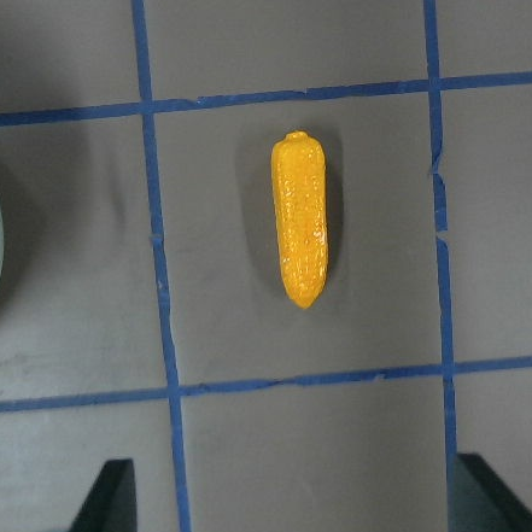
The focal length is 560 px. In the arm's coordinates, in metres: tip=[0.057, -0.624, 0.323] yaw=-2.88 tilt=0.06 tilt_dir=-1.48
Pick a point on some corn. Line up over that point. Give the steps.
Corn: pixel (297, 156)
Going straight down, the gripper lands at: (259, 326)
Offset right in the picture ≈ 0.031 m
Offset up in the picture ≈ 0.136 m
Picture right, in the arm's axes = (cos(yaw), sin(yaw)) = (cos(-2.88), sin(-2.88)) = (-0.966, -0.259)
Picture up, in the arm's axes = (-sin(yaw), cos(yaw)) = (0.259, -0.966)
Move = offset right * picture right + offset up * picture up = 0.031 * (-0.966, -0.259) + 0.136 * (0.259, -0.966) = (0.005, -0.139) m
New position = tip + move = (0.057, -0.624) + (0.005, -0.139) = (0.062, -0.763) m
Length of the move = sqrt(0.005^2 + (-0.139)^2) = 0.139 m
Already lined up (within 0.02 m)? 0.139 >= 0.02, so no
